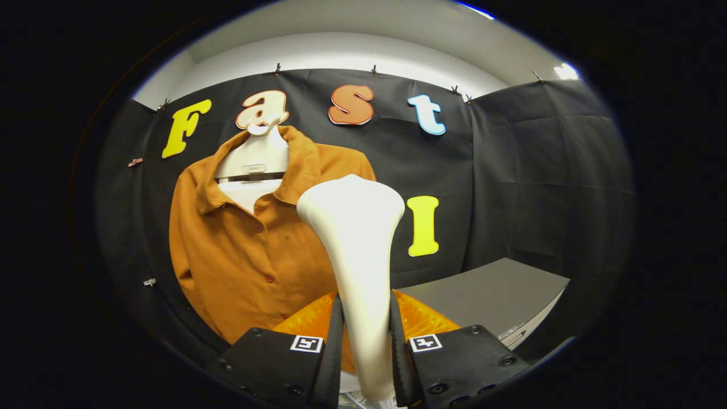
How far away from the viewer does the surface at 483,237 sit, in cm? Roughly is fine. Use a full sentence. The camera sees the surface at 483,237 at a depth of 91 centimeters.
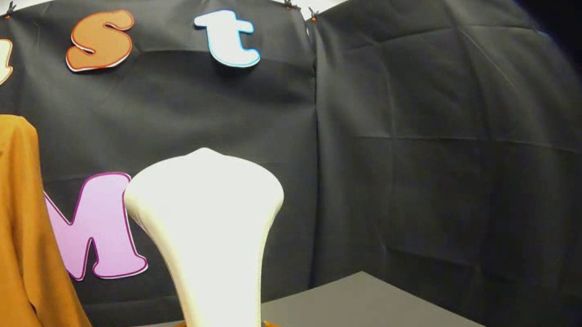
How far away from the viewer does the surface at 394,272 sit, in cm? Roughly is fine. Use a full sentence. The camera sees the surface at 394,272 at a depth of 77 centimeters.
